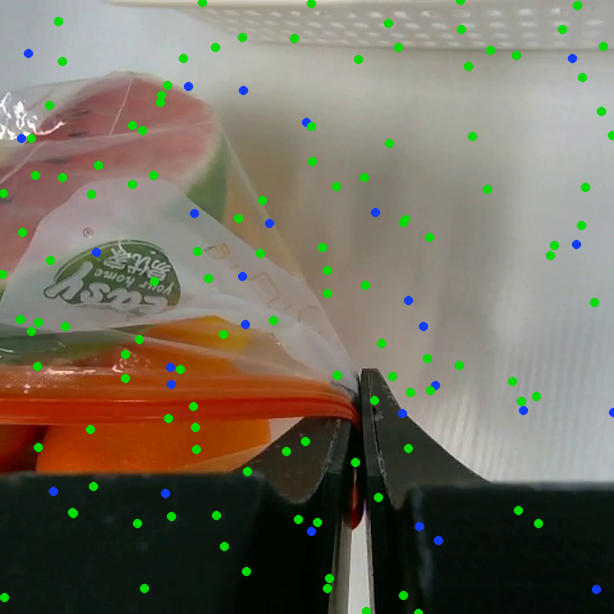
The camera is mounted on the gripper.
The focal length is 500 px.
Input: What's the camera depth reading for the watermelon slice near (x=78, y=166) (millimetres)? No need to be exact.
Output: 167 millimeters
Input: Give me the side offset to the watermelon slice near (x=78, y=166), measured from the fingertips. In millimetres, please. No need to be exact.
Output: 95 millimeters left
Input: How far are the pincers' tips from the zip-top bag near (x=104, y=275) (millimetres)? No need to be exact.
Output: 79 millimeters
